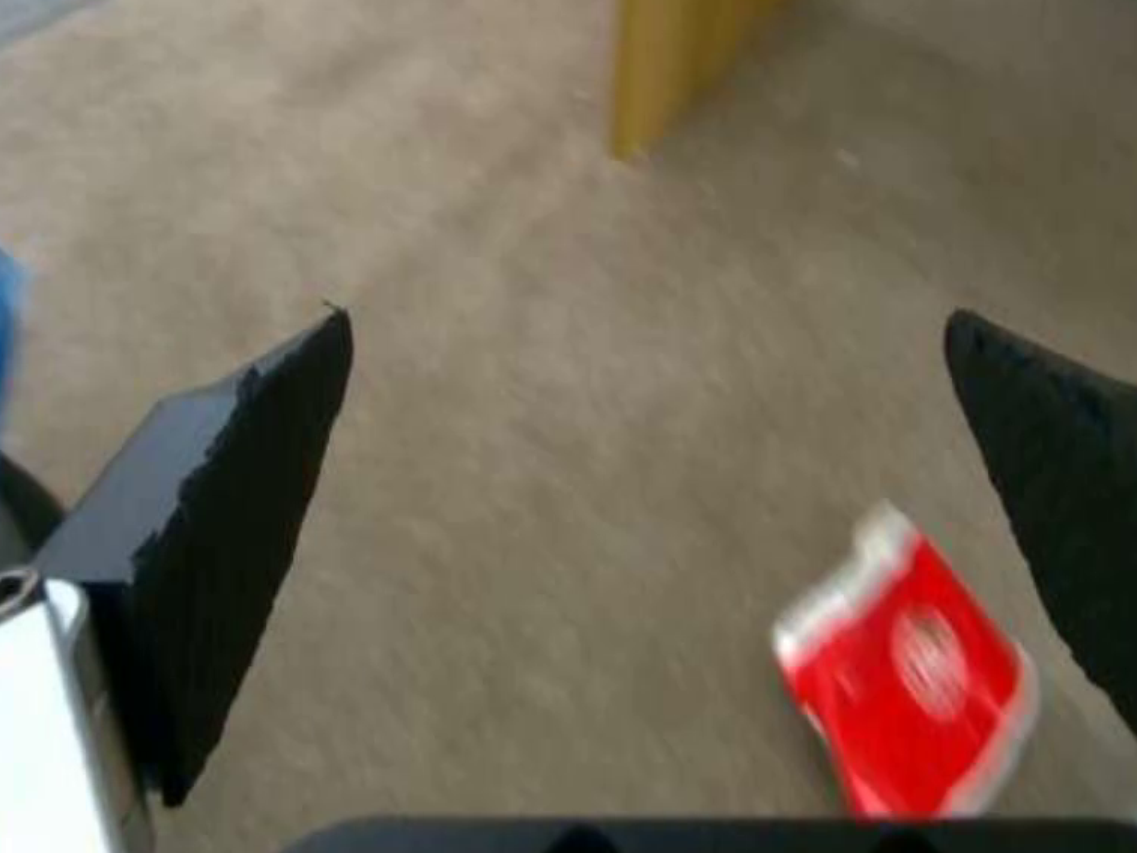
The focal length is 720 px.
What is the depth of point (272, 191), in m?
0.61
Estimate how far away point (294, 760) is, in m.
0.37
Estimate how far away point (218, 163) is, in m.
0.63
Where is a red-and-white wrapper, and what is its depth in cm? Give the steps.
Pixel: (919, 697)
Edge pixels: (829, 744), (983, 612)
Size in pixels = √((983 − 829)² + (744 − 612)²) = 203 px
Physical size ≈ 10.7 cm
Distance = focal length × physical size ÷ size in pixels = 720 × 10.7 ÷ 203 = 38.0 cm
